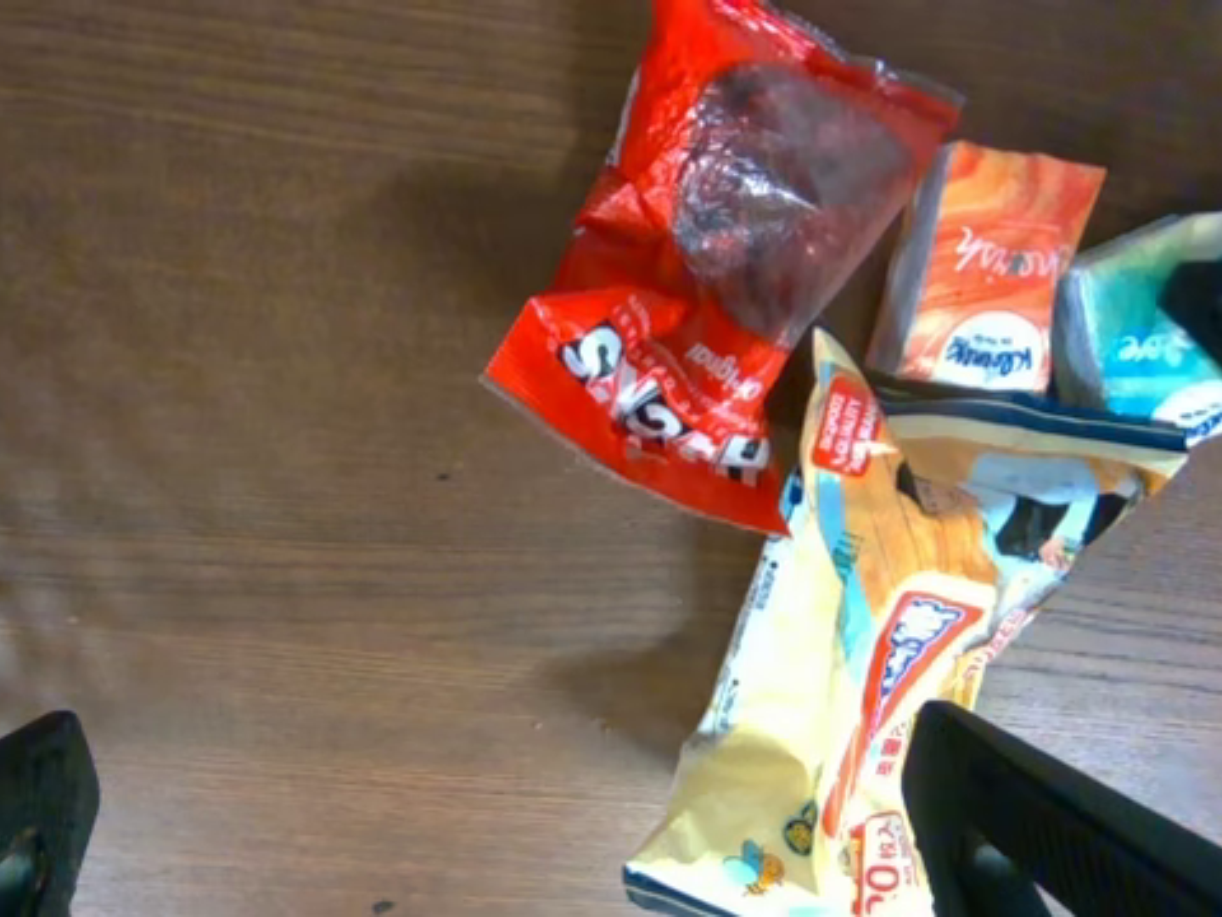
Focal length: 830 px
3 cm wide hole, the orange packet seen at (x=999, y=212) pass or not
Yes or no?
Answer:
no
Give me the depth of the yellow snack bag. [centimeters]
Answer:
About 24.0 cm.
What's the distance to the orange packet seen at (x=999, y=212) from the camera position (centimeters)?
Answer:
I'd estimate 25.4 cm.
